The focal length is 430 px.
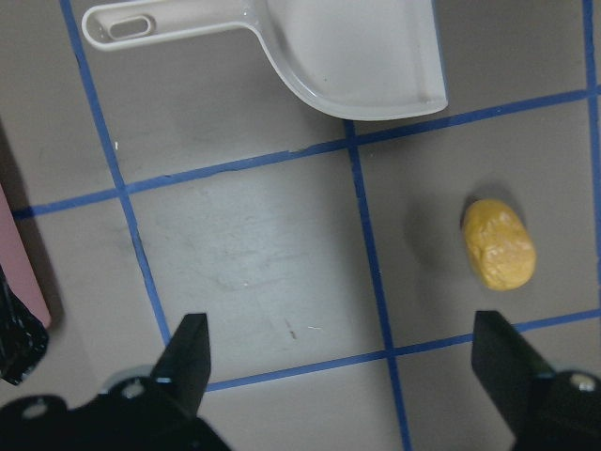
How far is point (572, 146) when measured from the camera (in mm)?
444

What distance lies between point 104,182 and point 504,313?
17.42 inches

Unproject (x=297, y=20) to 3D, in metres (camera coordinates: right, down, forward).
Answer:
(-0.007, -0.189, 0.402)

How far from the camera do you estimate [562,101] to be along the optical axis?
0.437 m

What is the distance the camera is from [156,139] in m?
0.441

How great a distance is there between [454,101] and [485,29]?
0.250 ft

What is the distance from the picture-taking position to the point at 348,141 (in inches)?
17.32

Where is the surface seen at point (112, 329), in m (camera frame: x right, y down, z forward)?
(-0.207, 0.113, 0.467)

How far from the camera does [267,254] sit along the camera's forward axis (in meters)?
0.457

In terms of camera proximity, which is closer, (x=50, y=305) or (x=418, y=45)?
(x=418, y=45)

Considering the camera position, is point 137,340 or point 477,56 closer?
point 477,56

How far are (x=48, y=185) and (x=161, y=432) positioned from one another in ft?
1.437

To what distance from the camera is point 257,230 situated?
1.491 feet

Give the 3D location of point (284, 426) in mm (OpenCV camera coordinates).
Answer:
(-23, 224, 482)

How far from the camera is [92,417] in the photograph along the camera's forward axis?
0.292 feet

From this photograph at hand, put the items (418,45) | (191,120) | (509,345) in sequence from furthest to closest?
(191,120)
(418,45)
(509,345)

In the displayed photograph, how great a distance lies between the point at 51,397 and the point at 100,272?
15.58 inches

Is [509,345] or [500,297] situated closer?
[509,345]

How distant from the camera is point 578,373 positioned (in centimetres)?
10.0

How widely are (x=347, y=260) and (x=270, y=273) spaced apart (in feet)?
0.271

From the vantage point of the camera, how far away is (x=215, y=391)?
18.78 inches

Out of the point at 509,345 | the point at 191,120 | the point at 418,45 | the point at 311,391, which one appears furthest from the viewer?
the point at 311,391

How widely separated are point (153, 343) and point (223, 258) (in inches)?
4.75
